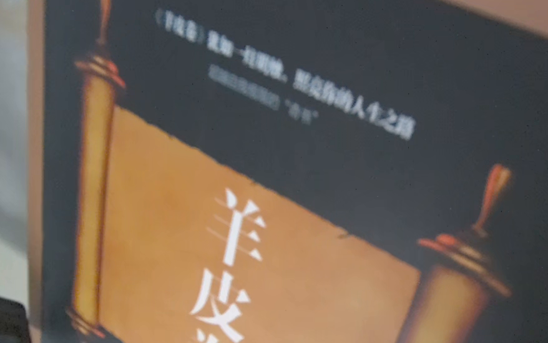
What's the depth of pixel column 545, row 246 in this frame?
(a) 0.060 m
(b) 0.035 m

(a)

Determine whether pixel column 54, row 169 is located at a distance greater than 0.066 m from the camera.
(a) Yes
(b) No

(a)

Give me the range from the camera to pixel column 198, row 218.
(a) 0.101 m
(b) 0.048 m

(a)

